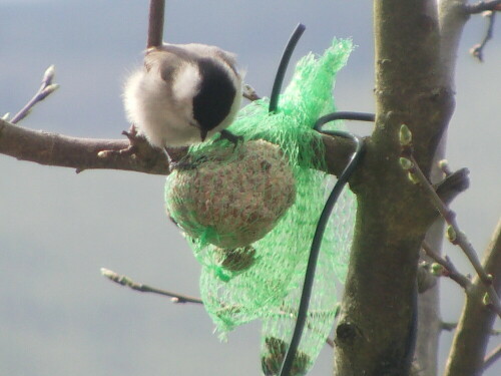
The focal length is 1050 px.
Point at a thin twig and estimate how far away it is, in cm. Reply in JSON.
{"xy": [147, 288], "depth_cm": 54.1}
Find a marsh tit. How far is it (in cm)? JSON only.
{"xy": [183, 94], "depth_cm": 53.5}
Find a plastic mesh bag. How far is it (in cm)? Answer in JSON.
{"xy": [265, 212], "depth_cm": 42.4}
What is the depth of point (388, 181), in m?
0.437
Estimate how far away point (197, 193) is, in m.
0.425
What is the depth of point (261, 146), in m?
0.441
